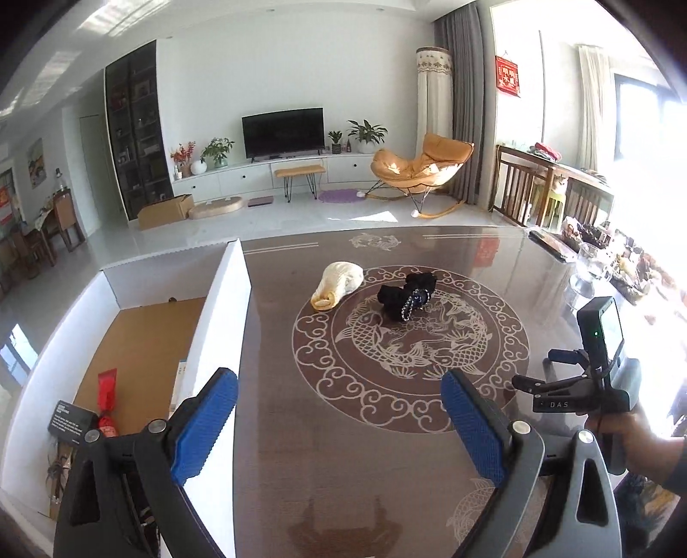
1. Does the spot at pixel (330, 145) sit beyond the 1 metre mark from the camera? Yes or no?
Yes
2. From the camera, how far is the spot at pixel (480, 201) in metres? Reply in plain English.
The range from the camera to the spot at pixel (480, 201) is 2.25 metres.
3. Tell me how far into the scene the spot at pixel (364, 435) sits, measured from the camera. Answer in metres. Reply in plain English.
The spot at pixel (364, 435) appears at a camera distance of 0.24 metres.
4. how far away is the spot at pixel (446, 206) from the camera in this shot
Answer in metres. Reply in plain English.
In this image, the depth of the spot at pixel (446, 206) is roughly 2.28 metres.
